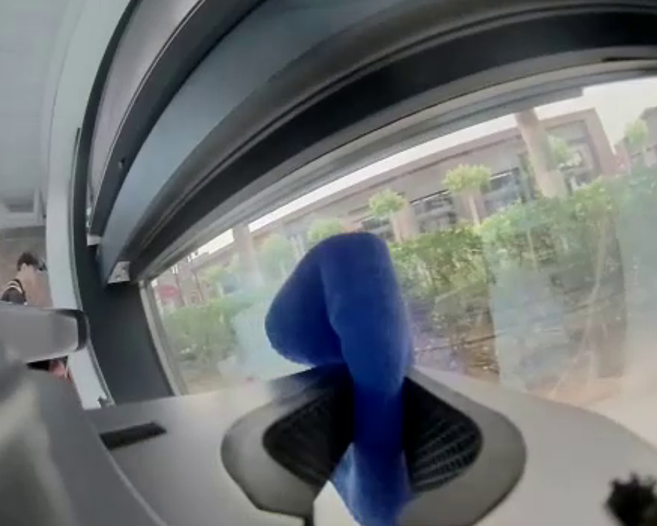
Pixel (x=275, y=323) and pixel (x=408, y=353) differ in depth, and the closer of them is pixel (x=408, y=353).
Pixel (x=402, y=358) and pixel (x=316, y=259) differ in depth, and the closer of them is pixel (x=402, y=358).
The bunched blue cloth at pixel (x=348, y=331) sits 9.6 centimeters from the camera.
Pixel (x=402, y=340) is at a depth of 8.9 centimeters.
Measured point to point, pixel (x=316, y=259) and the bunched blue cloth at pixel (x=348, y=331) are 3.6 centimeters apart.
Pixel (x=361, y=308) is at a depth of 9.5 centimeters.
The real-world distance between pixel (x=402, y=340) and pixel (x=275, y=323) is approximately 6.6 centimeters.
